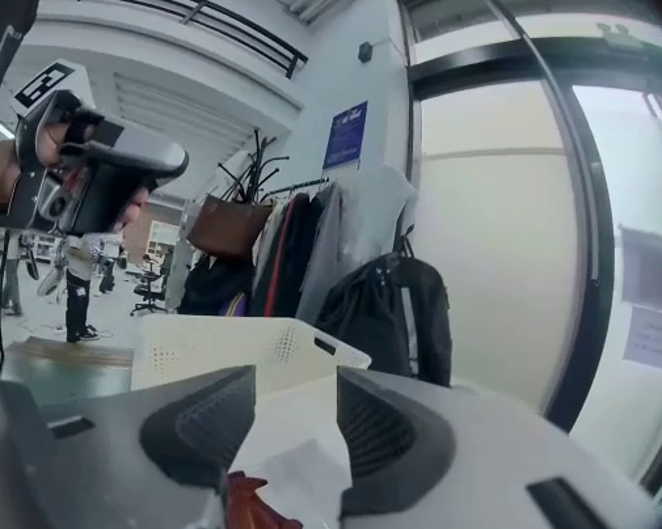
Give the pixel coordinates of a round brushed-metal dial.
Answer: I can't see the round brushed-metal dial here.
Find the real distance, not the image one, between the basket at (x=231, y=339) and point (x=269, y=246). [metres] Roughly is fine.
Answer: 0.5 m
